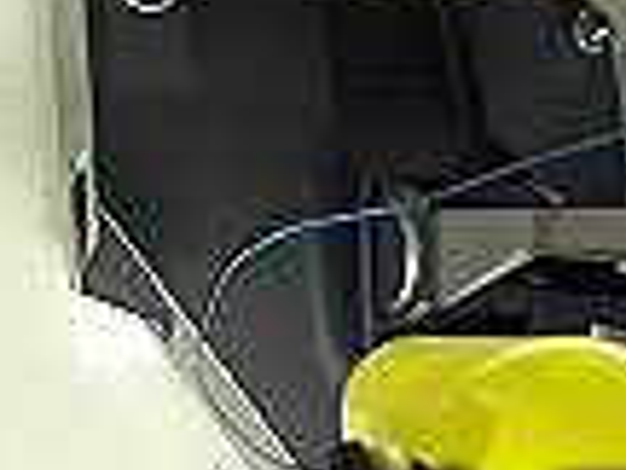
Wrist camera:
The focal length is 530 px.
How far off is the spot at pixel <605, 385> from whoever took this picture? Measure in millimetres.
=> 160 mm
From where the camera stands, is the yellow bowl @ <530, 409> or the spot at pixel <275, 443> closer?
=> the yellow bowl @ <530, 409>
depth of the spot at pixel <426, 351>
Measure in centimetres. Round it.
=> 18 cm
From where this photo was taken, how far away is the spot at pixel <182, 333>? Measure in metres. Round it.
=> 0.49 m
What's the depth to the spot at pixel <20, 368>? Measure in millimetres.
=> 675 mm
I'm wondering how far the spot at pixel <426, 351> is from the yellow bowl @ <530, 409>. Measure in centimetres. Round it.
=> 4 cm
